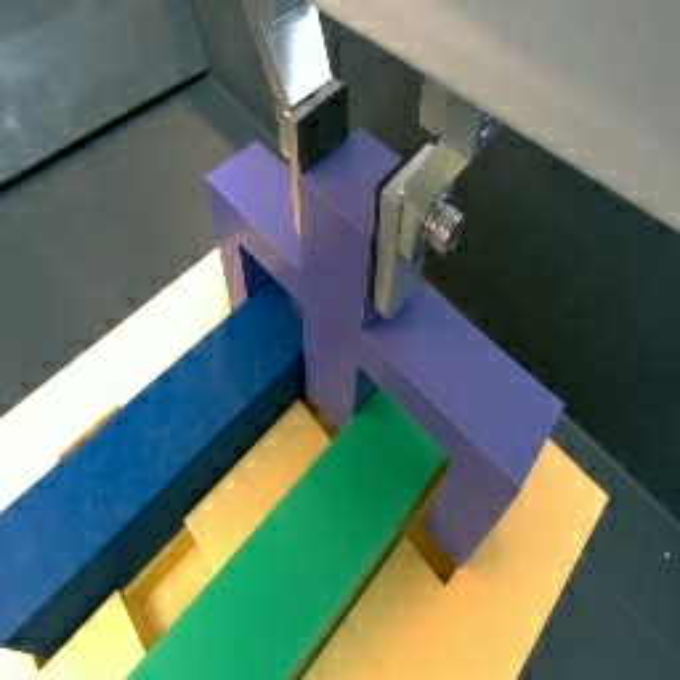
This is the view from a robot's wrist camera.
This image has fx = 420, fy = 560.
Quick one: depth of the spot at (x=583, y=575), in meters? 0.229 meters
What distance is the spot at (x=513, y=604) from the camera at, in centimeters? 17.4 centimeters
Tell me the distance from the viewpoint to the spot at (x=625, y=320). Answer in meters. 0.233 meters
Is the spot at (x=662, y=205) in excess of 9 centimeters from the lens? No
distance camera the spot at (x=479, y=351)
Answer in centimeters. 14.5 centimeters
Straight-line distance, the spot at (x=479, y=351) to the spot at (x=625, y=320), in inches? 5.7 inches
